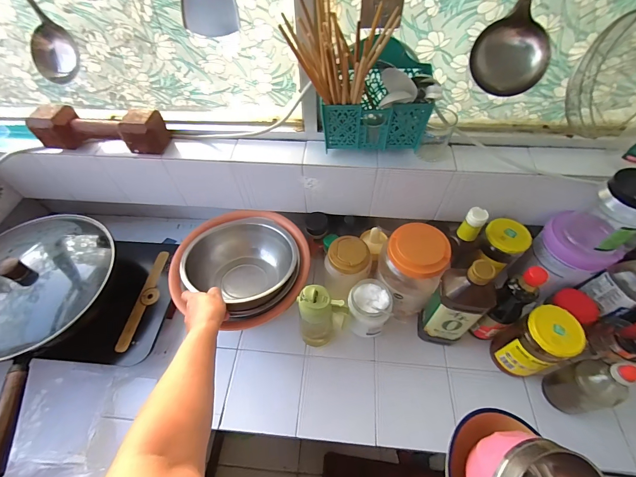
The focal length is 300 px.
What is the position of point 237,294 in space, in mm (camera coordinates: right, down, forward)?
(-183, 128, 687)

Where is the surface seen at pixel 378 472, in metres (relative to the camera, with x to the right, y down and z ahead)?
(0.220, 0.849, 1.097)

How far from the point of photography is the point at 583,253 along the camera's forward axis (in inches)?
23.06

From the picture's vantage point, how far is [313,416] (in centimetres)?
59.5

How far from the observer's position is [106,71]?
589 millimetres

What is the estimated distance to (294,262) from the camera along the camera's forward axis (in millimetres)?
625

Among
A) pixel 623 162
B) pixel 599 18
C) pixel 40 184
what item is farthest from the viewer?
pixel 40 184

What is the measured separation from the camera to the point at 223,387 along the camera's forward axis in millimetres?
627

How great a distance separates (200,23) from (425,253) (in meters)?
0.55

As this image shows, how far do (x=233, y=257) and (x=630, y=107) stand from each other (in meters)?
0.83

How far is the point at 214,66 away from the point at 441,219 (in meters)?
0.57

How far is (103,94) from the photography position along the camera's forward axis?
2.069 ft

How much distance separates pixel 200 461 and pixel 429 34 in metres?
0.67

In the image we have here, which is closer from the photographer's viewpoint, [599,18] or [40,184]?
[599,18]

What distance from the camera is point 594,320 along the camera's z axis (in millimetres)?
570

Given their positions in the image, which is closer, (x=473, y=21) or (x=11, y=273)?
(x=473, y=21)

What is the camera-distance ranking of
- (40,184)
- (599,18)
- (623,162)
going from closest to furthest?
(599,18) < (623,162) < (40,184)

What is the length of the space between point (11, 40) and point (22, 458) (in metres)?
0.77

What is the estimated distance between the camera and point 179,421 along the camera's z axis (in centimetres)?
31.9

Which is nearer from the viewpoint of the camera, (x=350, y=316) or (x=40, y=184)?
(x=350, y=316)

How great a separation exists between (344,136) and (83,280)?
732 millimetres

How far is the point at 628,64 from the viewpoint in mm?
511

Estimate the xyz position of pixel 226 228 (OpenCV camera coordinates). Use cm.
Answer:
(-19.5, -2.2, 64.5)
